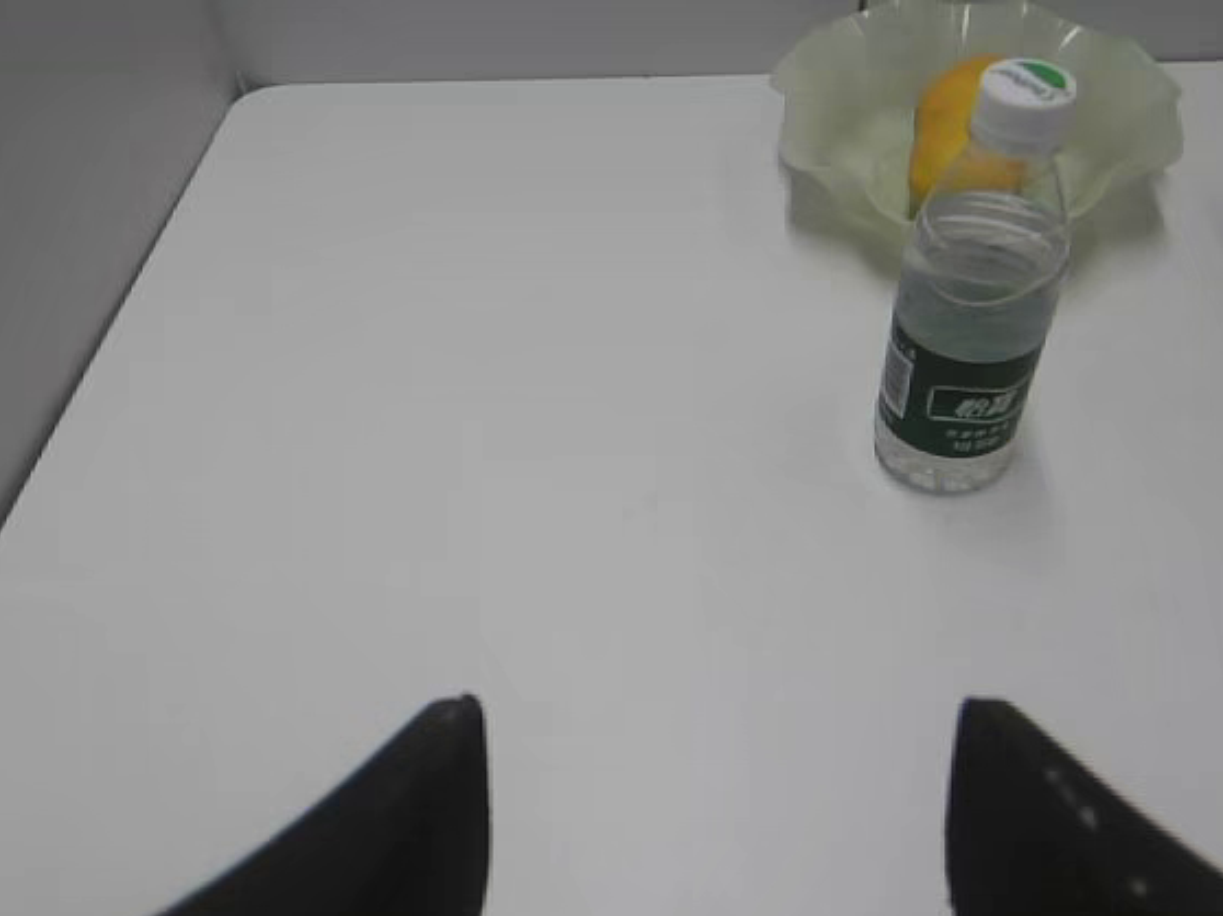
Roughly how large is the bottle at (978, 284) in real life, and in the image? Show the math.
Physical size ≈ 16.9 cm
Endpoints: (925, 490), (1037, 59)
Size in the image = sqrt((1037 - 925)^2 + (490 - 59)^2) = 445 px
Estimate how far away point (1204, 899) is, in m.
0.079
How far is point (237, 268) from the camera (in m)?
0.564
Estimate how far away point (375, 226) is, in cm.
58.7
